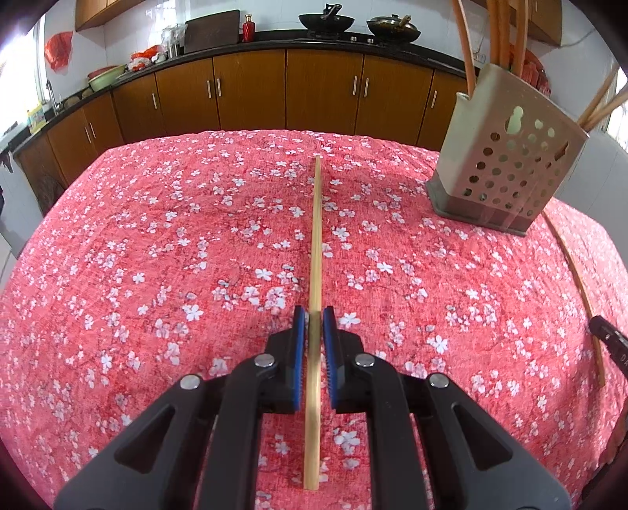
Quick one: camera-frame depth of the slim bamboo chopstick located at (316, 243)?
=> Approx. 154 millimetres
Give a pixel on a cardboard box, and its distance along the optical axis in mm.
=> Not visible
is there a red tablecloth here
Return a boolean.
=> True
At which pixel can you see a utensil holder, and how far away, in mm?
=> (506, 165), 137 millimetres
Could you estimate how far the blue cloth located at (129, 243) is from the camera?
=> Not in this picture
